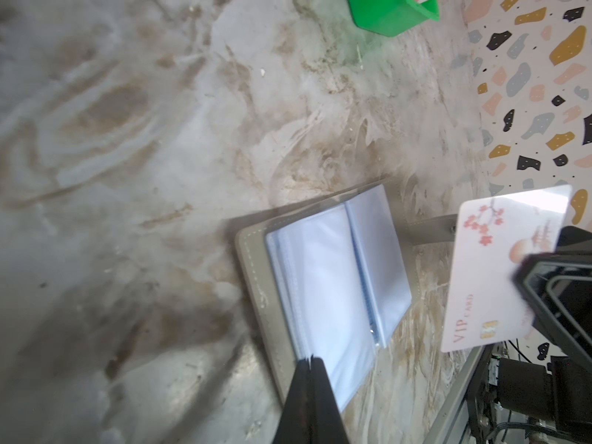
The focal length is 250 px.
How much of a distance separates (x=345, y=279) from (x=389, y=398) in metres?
0.105

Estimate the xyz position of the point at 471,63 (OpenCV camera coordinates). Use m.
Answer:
(0.375, -0.314, 0.524)

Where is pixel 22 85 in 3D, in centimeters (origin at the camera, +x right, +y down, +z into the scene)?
(-7.5, -3.5, 7.5)

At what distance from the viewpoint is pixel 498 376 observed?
32.2cm

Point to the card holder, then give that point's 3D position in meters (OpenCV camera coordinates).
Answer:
[328, 284], at (0.017, 0.031, 0.130)

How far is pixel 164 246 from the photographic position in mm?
92

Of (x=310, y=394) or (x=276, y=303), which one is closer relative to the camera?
(x=310, y=394)

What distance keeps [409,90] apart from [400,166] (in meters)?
0.095

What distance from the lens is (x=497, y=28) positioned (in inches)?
21.86

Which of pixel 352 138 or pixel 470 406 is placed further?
pixel 470 406

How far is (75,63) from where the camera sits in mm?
83

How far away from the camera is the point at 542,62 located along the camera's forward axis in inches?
20.01

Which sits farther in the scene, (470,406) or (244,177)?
(470,406)

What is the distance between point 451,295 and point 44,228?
0.161 m

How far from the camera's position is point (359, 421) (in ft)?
0.495

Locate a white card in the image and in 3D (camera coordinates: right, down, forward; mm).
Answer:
[497,269], at (102, 22, 119)

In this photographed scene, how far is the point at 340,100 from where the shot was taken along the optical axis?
178 millimetres

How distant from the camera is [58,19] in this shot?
82 mm

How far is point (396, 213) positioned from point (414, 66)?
187mm
